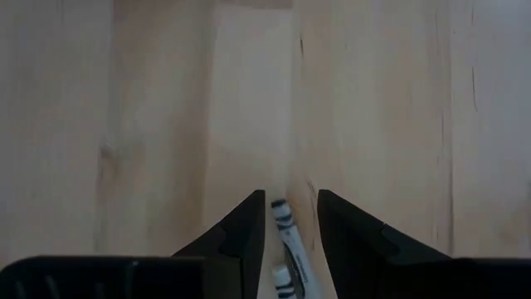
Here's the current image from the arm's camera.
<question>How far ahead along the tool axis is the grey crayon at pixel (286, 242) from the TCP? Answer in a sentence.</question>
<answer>The along-axis distance from the fingertips to the grey crayon at pixel (286, 242) works out to 0.4 in.</answer>
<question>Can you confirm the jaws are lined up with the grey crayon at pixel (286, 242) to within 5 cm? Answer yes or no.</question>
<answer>yes</answer>
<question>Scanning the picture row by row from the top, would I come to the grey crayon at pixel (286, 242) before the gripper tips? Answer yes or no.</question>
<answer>No.</answer>
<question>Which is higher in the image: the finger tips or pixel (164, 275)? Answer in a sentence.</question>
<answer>In the image, the finger tips appear higher than pixel (164, 275).</answer>
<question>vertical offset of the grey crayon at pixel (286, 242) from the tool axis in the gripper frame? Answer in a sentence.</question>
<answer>In the gripper's frame, the vertical correction needed to align with the grey crayon at pixel (286, 242) is 1.2 in down.</answer>
